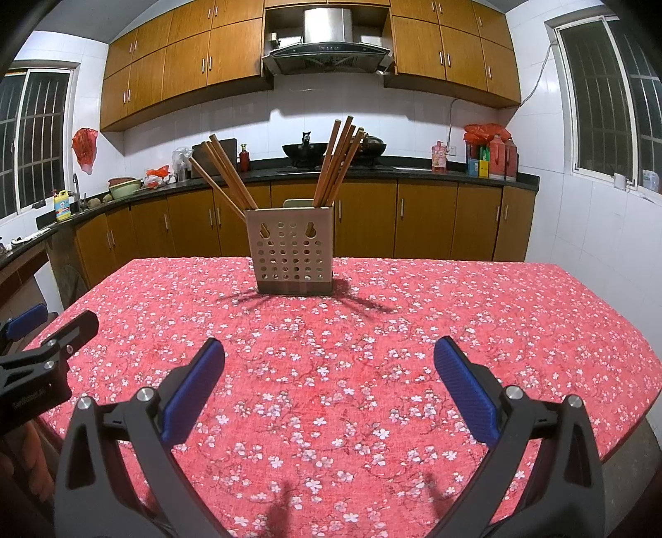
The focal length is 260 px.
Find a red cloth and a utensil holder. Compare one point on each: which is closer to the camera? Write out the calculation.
Red cloth: at (329, 419), depth ≈ 20.3 cm
Utensil holder: at (293, 260), depth ≈ 38.9 cm
Comparison: 20.3 < 38.9
Answer: red cloth
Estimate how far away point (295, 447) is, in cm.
17.6
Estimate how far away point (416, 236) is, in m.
1.558
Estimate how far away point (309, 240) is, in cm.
37.2
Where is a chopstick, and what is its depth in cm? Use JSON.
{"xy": [327, 202], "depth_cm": 34.6}
